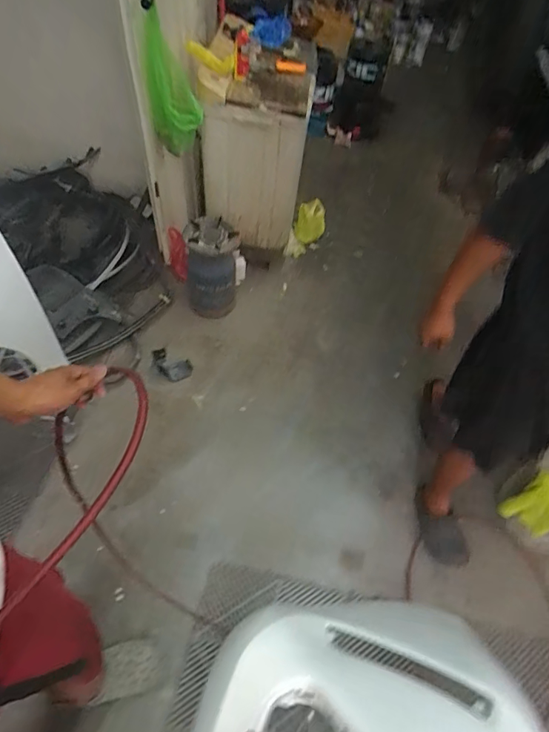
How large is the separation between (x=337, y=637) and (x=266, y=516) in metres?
0.744

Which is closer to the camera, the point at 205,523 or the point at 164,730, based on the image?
the point at 164,730

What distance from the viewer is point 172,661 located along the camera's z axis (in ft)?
3.676

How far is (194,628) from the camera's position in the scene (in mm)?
1181

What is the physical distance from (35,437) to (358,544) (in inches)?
42.73

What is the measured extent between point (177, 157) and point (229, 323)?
26.27 inches

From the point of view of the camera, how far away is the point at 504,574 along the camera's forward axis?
1.376m

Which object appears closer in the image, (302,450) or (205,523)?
(205,523)

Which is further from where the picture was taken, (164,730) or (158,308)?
(158,308)

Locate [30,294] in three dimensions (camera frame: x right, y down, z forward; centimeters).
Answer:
(-56.0, -16.2, 100.3)

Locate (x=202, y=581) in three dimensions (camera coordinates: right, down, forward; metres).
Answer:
(-0.209, 0.626, 1.264)

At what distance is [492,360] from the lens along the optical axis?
1.104 m

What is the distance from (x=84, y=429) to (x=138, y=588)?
20.85 inches

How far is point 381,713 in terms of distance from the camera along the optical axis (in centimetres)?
58.6

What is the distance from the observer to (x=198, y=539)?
4.431ft

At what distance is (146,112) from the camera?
1.411 m

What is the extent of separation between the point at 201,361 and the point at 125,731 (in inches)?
45.33

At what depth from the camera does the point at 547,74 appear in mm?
1694

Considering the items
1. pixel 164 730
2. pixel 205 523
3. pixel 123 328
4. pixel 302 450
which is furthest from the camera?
pixel 123 328

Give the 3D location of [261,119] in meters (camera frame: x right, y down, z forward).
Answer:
(-0.043, -0.806, 1.435)

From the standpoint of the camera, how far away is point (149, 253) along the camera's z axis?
202.2 cm

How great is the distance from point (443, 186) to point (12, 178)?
2271 millimetres

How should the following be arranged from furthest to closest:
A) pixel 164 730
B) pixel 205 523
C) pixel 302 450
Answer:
pixel 302 450, pixel 205 523, pixel 164 730
